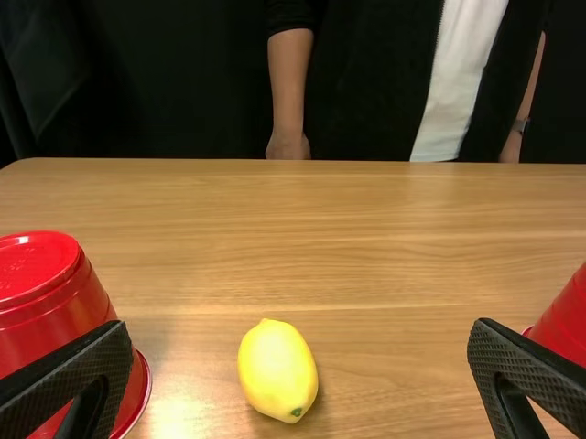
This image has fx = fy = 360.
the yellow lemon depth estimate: 21 centimeters
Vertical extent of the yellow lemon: 5 centimeters
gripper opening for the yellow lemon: 5 centimeters
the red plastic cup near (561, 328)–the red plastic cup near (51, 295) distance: 31 centimeters
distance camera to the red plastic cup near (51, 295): 17 centimeters
